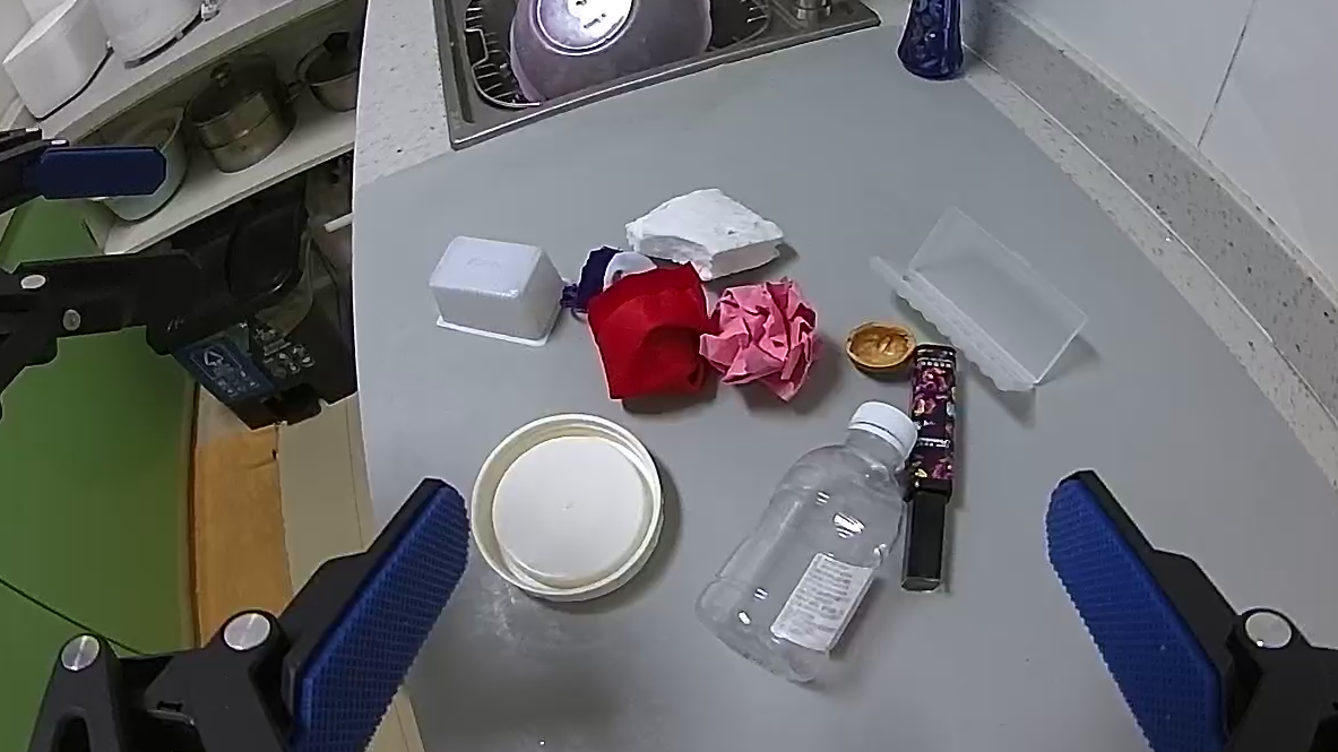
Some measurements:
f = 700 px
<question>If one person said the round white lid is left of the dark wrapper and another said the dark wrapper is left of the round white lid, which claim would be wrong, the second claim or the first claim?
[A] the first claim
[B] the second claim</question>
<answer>[B] the second claim</answer>
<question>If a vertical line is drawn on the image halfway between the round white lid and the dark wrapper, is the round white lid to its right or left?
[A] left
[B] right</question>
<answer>[A] left</answer>
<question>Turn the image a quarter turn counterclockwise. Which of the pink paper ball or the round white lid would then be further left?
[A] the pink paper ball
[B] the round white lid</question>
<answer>[A] the pink paper ball</answer>
